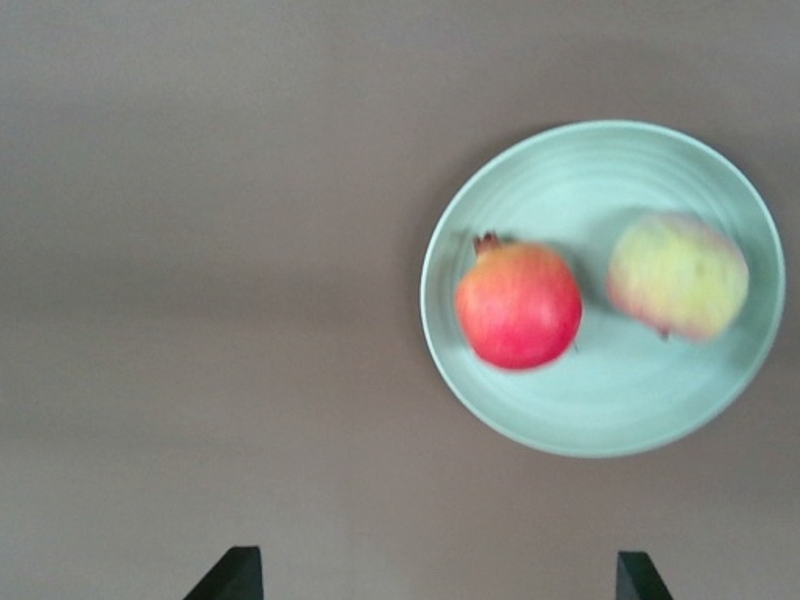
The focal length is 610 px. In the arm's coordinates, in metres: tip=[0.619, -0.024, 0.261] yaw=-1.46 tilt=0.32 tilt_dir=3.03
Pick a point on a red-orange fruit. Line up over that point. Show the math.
Red-orange fruit: at (518, 307)
Spot straight below the gripper: (487, 299)
Error right in the picture ≈ 0.019 m
Error up in the picture ≈ -0.004 m
Picture right, in the arm's axes = (cos(yaw), sin(yaw)) = (cos(-1.46), sin(-1.46)) = (0.111, -0.994)
Picture up, in the arm's axes = (-sin(yaw), cos(yaw)) = (0.994, 0.111)
Move = error right × picture right + error up × picture up = 0.019 × (0.111, -0.994) + (-0.004) × (0.994, 0.111) = (-0.002, -0.019) m
New position = tip + move = (0.619, -0.024) + (-0.002, -0.019) = (0.617, -0.043) m
Distance to move = √((-0.002)² + (-0.019)²) = 0.019 m
Lined up already (within 0.02 m)? 0.019 < 0.02, so yes
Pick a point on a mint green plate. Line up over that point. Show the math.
Mint green plate: at (604, 413)
Spot straight below the gripper: (487, 299)
Error right in the picture ≈ 0.081 m
Error up in the picture ≈ -0.103 m
Picture right, in the arm's axes = (cos(yaw), sin(yaw)) = (cos(-1.46), sin(-1.46)) = (0.111, -0.994)
Picture up, in the arm's axes = (-sin(yaw), cos(yaw)) = (0.994, 0.111)
Move = error right × picture right + error up × picture up = 0.081 × (0.111, -0.994) + (-0.103) × (0.994, 0.111) = (-0.093, -0.092) m
New position = tip + move = (0.619, -0.024) + (-0.093, -0.092) = (0.526, -0.116) m
Distance to move = √((-0.093)² + (-0.092)²) = 0.131 m
Lined up already (within 0.02 m)? 0.131 ≥ 0.02, so no
